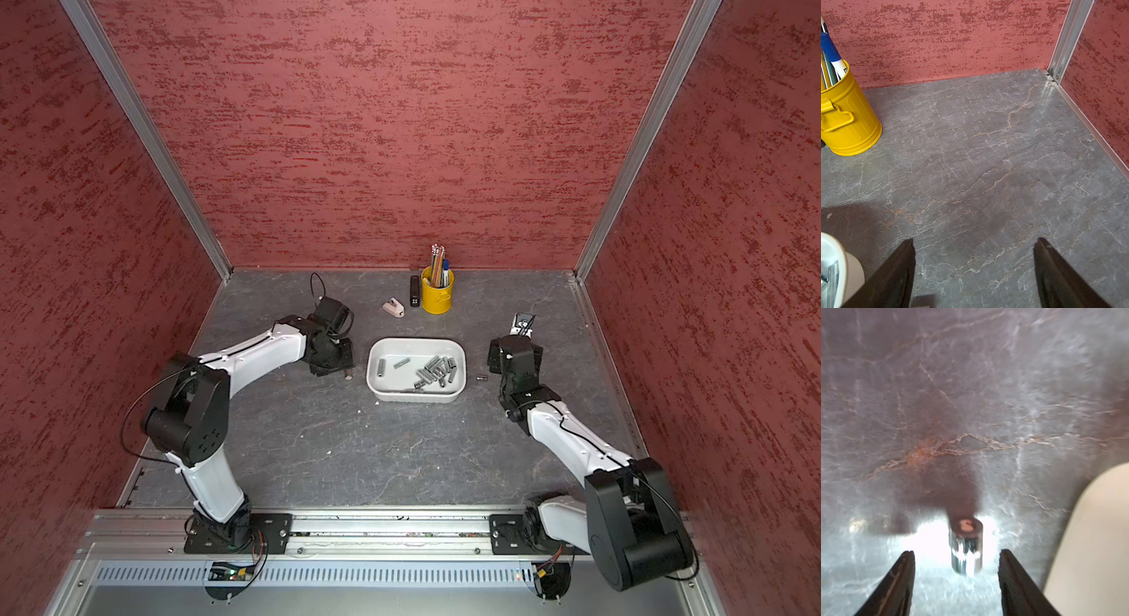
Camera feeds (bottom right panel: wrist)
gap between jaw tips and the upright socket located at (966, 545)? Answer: ~0.009 m
